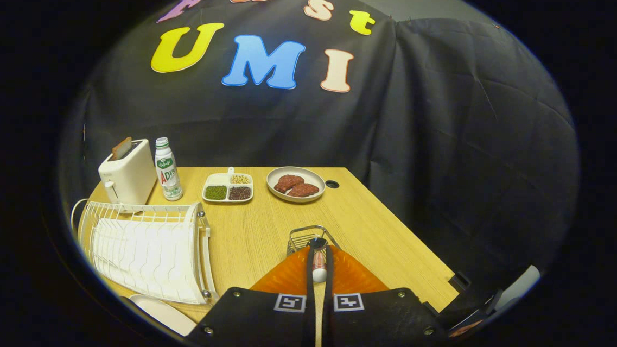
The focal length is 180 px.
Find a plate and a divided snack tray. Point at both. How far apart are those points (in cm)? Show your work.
Plate: pixel (312, 178), depth ≈ 63.6 cm
Divided snack tray: pixel (221, 178), depth ≈ 51.1 cm
Offset across the image ≈ 29.2 cm
Depth offset = 63.6 - 51.1 = 12.5 cm
Distance = √(offset across the image² + depth offset²) = √(29.2² + 12.5²) = 31.8 cm
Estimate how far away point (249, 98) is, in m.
0.648
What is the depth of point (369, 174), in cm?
106.5
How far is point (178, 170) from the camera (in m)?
0.507
